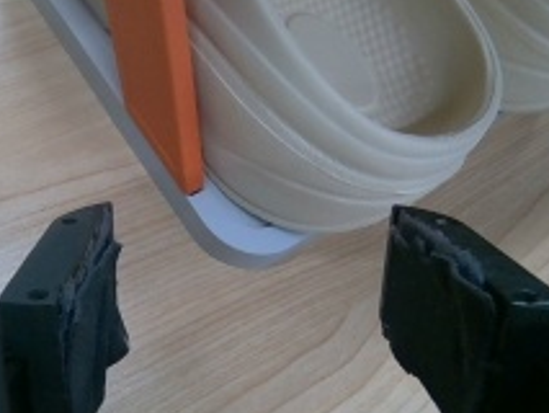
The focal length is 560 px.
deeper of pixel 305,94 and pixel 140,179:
pixel 140,179
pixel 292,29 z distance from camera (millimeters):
186
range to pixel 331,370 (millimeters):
182
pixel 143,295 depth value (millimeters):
169
